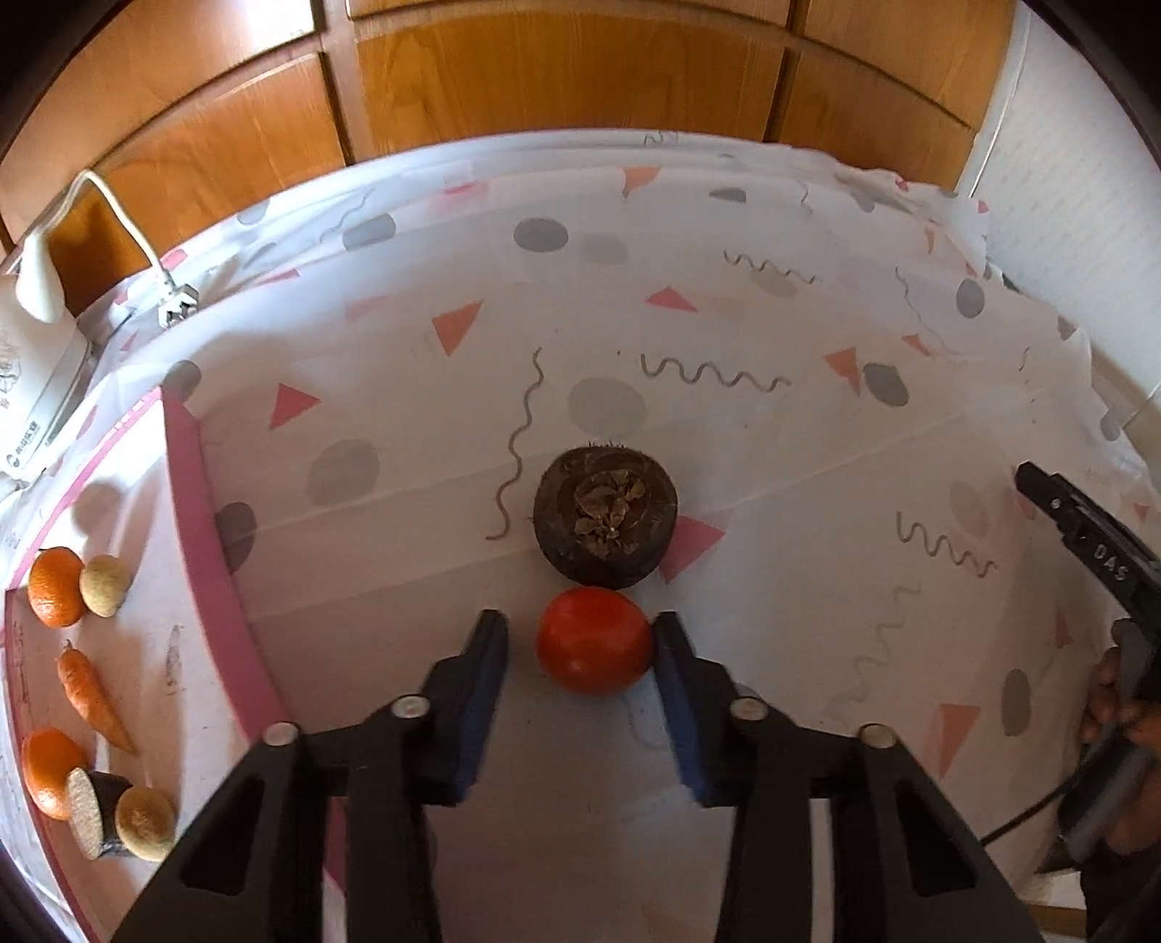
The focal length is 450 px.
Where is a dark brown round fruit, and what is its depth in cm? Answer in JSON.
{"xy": [606, 502], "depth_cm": 12.4}
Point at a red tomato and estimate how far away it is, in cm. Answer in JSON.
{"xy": [594, 640], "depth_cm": 10.5}
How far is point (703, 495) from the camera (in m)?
0.151
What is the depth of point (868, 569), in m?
0.139
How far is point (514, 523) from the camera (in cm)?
14.4
